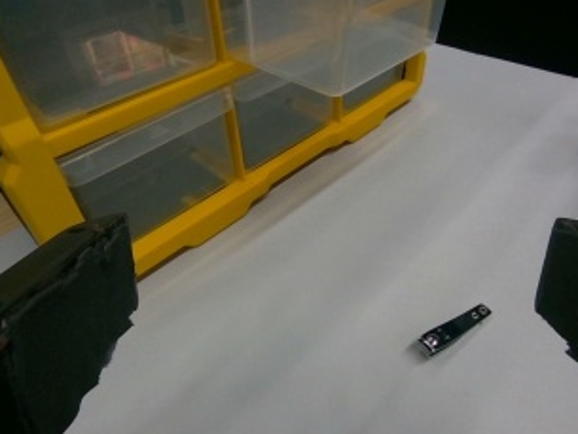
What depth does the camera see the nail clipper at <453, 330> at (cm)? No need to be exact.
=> 24 centimeters
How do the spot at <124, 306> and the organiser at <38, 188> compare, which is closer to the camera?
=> the spot at <124, 306>
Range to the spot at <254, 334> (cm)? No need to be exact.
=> 26 centimeters
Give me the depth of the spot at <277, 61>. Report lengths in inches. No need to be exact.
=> 10 inches
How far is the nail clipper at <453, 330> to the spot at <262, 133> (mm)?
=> 200 millimeters
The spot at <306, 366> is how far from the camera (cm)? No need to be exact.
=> 24 centimeters
